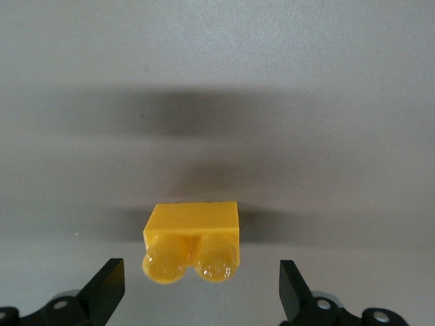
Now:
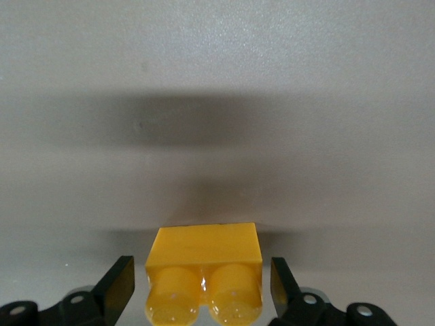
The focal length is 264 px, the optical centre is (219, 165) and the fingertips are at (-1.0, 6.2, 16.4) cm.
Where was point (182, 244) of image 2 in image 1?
[174, 217]
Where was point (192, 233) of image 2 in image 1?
[183, 208]
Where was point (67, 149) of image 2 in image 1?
[79, 135]
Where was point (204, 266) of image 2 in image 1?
[191, 234]
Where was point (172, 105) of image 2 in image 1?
[169, 100]
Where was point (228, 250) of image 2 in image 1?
[212, 222]
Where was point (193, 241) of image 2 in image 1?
[184, 215]
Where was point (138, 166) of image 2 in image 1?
[139, 151]
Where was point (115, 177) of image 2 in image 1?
[119, 160]
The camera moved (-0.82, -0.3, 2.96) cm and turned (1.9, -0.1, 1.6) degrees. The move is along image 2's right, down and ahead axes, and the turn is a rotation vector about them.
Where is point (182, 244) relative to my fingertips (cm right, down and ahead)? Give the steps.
In image 1: (174, 217)
Lens distortion: small
Without the rotation = (174, 217) rotated by (-1.9, 0.1, -1.6) degrees = (176, 227)
Shift in y = 227 - 244 = -17 px
Pixels from centre = 227 - 165 = 62 px
Depth = (focal length × move down - pixels from centre × move ahead) / shift = (264 × (-0.3) - 62 × 2.96) / (-17) = (-79.2 - 183.52) / (-17) = -262.72 / (-17) = 15.5 cm
Right of the camera = (x - centre x) × depth / focal length = (182 - 219) × 15.5 / 264 = -2.2 cm
Down from the camera = (y - centre y) × depth / focal length = (244 - 165) × 15.5 / 264 = 4.6 cm
From the fingertips = (right, down, depth) - fingertips = (-2.2, 4.6, 15.5) - (-1.0, 6.2, 16.4) = (-1.2, -1.6, -0.9) cm
If I closed now, would that point be between the fingertips? maybe
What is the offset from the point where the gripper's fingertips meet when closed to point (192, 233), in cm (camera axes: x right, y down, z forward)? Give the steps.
In image 1: (183, 208)
Lens distortion: small
Without the rotation = (183, 208) rotated by (-1.9, 0.1, -1.6) degrees = (185, 218)
Shift in y = 218 - 233 = -15 px
Pixels from centre = 218 - 165 = 53 px
Depth = (focal length × move down - pixels from centre × move ahead) / shift = (264 × (-0.3) - 53 × 2.96) / (-15) = (-79.2 - 156.88) / (-15) = -236.08 / (-15) = 15.7 cm
Right of the camera = (x - centre x) × depth / focal length = (192 - 219) × 15.7 / 264 = -1.6 cm
Down from the camera = (y - centre y) × depth / focal length = (233 - 165) × 15.7 / 264 = 4.0 cm
From the fingertips = (right, down, depth) - fingertips = (-1.6, 4.0, 15.7) - (-1.0, 6.2, 16.4) = (-0.6, -2.2, -0.7) cm
If I closed now, would that point be between the fingertips? no
